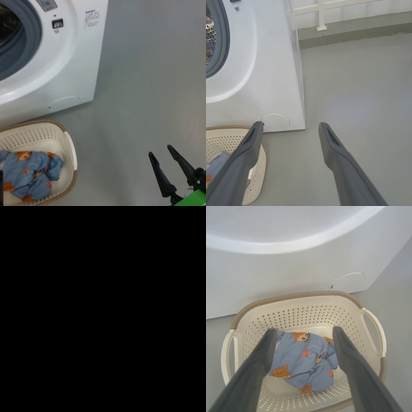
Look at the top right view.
Is the point at x=365, y=66 more than 100 cm from where the picture was taken? (Y/N)
N

The point at x=280, y=151 is how far from the camera?
It's 50.3 cm away.

Estimate the camera's range to the point at x=214, y=160.
Close to 46.5 cm.

Depth-wise, which is further back, the point at x=286, y=143 or the point at x=246, y=104?
The point at x=286, y=143, I'd say.

depth of the point at x=242, y=102
I'd estimate 41.2 cm.

what depth is the point at x=264, y=180 at
Maybe 44.0 cm.

